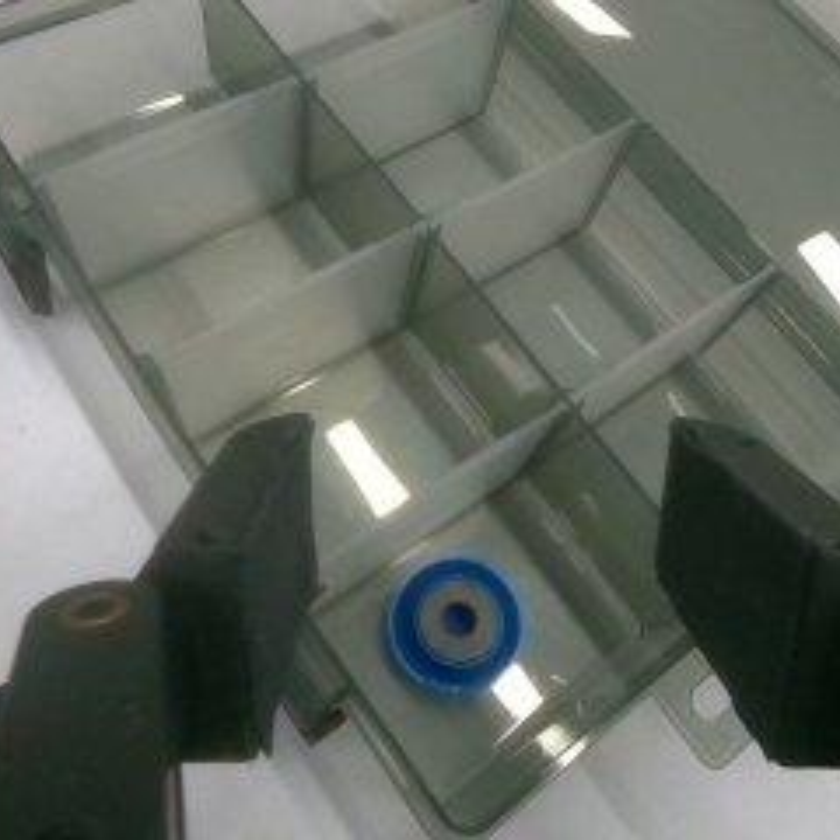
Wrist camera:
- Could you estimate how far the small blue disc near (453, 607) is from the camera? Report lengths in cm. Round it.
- approx. 16 cm
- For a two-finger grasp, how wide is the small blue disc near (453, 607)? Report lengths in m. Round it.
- approx. 0.03 m
